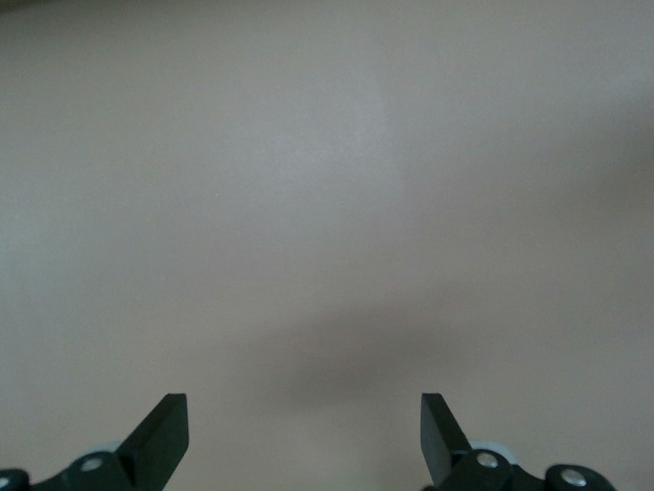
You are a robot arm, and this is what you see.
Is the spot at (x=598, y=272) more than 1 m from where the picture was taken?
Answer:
Nope
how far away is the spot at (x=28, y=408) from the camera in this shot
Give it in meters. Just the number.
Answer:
0.617
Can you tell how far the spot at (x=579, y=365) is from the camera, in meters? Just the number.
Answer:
0.597
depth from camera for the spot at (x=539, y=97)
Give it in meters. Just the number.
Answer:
0.566
